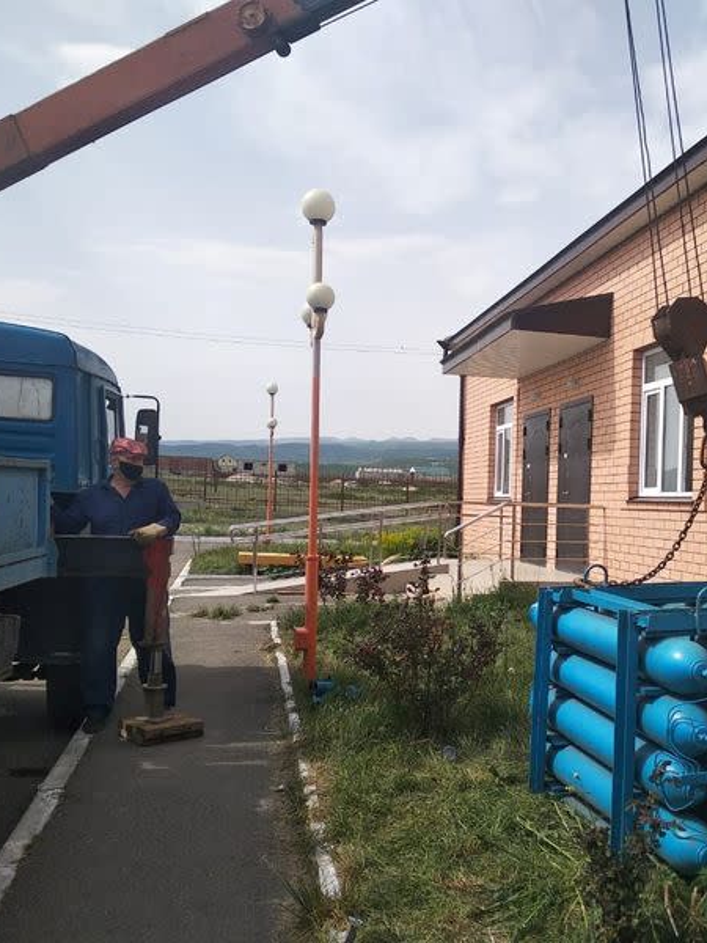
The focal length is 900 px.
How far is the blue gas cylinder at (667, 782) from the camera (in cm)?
340.6
